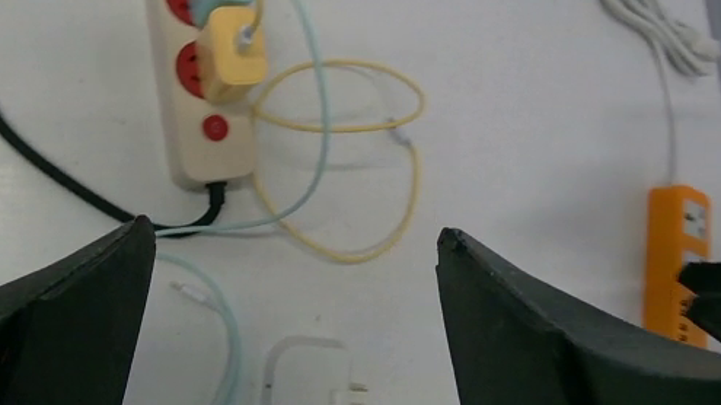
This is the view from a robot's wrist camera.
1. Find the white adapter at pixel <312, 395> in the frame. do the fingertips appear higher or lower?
higher
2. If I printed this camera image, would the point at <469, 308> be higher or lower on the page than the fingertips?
lower
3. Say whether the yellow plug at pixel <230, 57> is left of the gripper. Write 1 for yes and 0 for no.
1
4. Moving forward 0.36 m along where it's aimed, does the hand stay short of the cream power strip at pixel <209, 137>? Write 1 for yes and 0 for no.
0
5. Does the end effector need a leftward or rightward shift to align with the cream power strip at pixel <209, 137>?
left
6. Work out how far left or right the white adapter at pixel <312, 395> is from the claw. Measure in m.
right 0.002 m
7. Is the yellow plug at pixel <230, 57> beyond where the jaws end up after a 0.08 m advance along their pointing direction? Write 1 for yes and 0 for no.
1
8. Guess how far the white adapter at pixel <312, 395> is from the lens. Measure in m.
0.350 m
